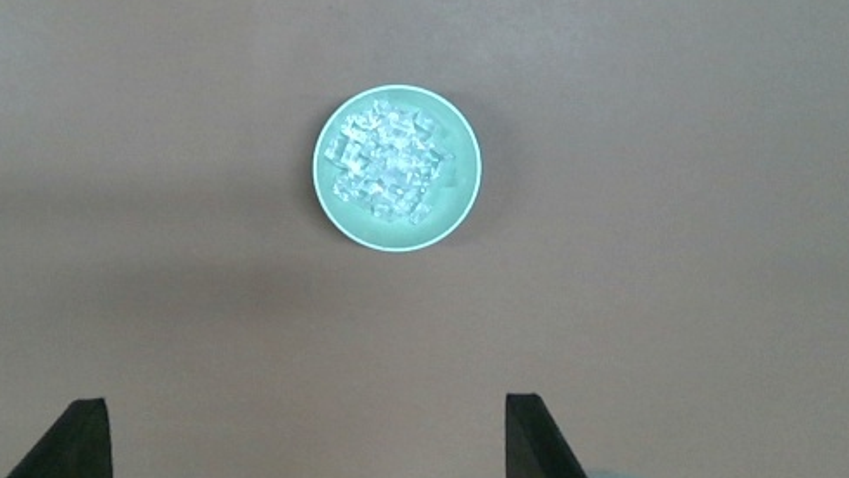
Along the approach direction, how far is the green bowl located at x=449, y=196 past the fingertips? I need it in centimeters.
around 39.7 cm
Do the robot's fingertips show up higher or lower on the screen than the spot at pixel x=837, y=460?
higher
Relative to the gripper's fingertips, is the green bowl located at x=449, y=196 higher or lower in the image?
higher
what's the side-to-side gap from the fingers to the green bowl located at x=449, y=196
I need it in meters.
right: 0.096 m
